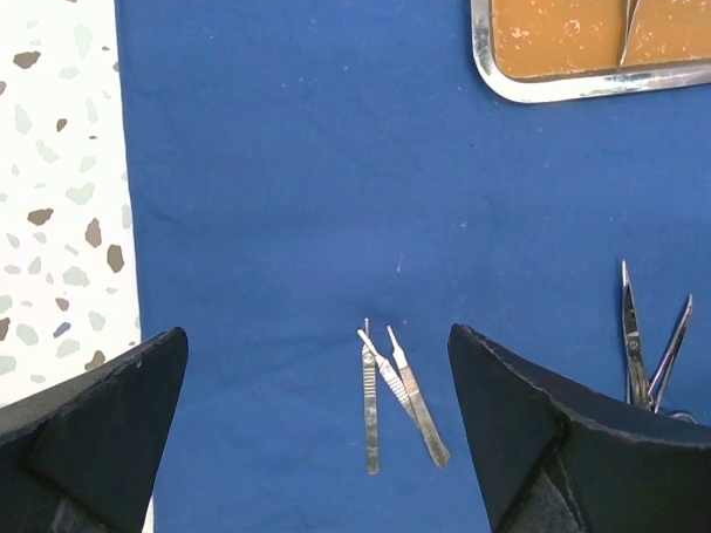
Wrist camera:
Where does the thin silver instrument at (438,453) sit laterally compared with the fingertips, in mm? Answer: 80 mm to the right
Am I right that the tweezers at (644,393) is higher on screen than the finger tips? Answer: no
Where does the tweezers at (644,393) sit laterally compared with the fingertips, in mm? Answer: 228 mm to the right
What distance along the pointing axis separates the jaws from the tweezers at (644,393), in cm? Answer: 6.2 cm
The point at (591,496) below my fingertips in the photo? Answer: yes
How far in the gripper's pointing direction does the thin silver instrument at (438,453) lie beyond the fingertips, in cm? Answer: 3.6 cm
